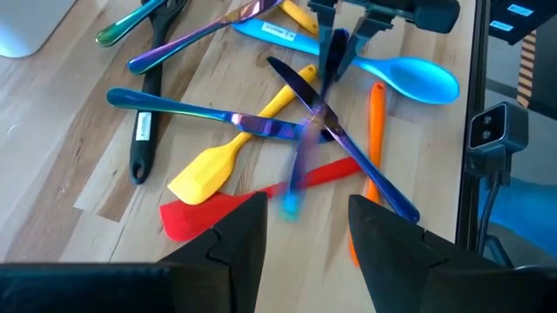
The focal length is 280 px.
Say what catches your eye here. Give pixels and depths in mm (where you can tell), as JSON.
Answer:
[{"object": "slim purple iridescent utensil", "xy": [300, 165], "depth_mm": 287}, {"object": "yellow spatula", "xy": [210, 169], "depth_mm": 272}, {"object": "red spatula", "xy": [227, 204]}, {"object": "blue spoon", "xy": [418, 79], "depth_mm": 326}]

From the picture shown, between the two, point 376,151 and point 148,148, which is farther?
point 376,151

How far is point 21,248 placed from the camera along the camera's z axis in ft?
0.780

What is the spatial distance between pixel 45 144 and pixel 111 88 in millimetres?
82

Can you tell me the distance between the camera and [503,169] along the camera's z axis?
0.903 feet

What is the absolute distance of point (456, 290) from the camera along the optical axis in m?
0.049

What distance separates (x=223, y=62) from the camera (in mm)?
320

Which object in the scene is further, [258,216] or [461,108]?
[461,108]

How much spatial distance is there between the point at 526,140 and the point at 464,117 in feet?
0.244

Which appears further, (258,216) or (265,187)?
(265,187)

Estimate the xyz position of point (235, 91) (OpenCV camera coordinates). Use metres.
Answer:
(-0.050, -0.074, 0.311)

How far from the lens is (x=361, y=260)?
89mm

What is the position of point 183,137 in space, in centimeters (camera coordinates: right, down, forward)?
(-9.9, -2.1, 28.7)

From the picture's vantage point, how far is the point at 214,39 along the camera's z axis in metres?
0.329

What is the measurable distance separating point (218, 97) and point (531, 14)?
65.9cm

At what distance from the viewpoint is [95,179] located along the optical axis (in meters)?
0.263

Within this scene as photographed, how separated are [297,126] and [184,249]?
9.49 inches

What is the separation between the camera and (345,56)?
11.83 inches
